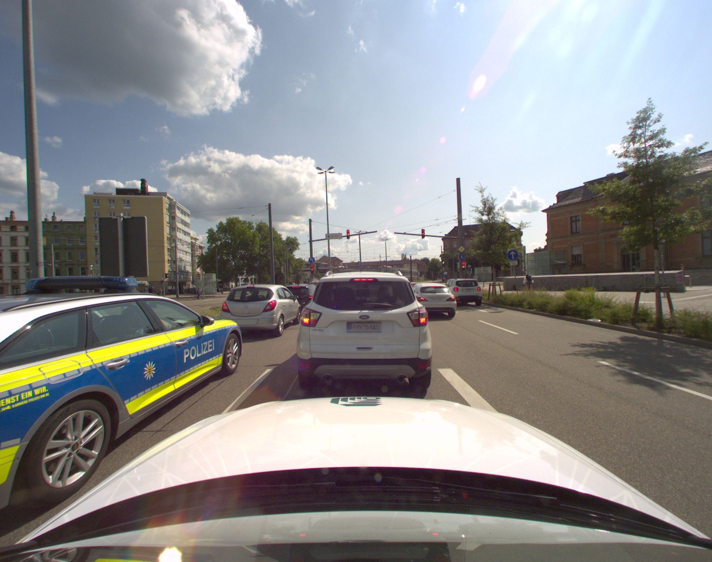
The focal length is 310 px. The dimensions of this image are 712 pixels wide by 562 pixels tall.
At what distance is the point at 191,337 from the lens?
3.89 meters

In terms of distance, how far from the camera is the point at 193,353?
150 inches

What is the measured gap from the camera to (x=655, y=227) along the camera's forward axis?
853 cm

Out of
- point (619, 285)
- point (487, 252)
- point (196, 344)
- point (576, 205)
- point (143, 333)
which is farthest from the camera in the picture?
point (576, 205)

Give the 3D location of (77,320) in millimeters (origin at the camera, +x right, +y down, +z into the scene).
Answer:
(-2360, 334, 2563)

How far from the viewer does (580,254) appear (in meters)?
42.5

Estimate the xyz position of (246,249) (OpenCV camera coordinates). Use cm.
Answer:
(-2786, -802, 7753)

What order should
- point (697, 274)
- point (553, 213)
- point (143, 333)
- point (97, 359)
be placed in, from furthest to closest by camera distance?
1. point (553, 213)
2. point (697, 274)
3. point (143, 333)
4. point (97, 359)

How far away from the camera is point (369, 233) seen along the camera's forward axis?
28209 millimetres

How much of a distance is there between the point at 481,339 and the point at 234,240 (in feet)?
260

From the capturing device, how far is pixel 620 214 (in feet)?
30.4

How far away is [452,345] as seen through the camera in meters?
7.24

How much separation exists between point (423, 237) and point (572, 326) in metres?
19.2

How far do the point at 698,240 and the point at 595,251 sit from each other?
9.23 meters

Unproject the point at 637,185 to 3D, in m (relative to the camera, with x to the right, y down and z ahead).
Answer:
(8.23, -2.78, 9.14)

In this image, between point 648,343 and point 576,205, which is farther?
point 576,205

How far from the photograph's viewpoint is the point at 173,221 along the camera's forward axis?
2952 inches

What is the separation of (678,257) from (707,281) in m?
8.88

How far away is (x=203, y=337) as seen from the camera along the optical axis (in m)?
4.21

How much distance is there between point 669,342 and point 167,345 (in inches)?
401

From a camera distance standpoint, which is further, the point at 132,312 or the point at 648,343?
the point at 648,343

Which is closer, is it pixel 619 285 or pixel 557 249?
pixel 619 285

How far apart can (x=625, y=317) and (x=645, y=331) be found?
1.38 meters
